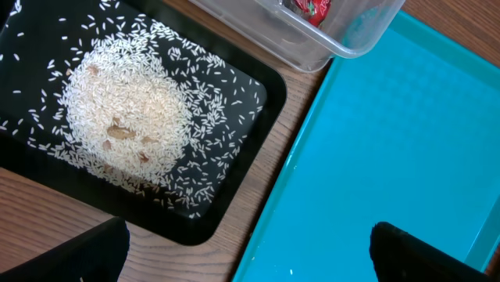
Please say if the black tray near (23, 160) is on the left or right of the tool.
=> The black tray near (23, 160)? left.
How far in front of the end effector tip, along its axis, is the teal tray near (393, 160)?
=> Still 19.0 centimeters.
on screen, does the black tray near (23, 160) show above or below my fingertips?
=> The black tray near (23, 160) appears above the fingertips in the image.
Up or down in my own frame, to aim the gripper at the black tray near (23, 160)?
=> Go down.
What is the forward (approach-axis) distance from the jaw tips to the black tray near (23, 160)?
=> About 13.2 centimeters.
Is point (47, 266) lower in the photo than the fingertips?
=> Yes.
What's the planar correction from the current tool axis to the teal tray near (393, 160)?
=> Move 17.0 centimeters to the right and 8.1 centimeters down.
